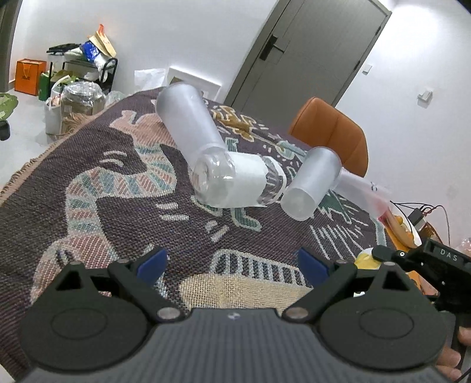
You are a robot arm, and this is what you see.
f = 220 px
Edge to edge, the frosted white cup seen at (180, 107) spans 6.2 cm.
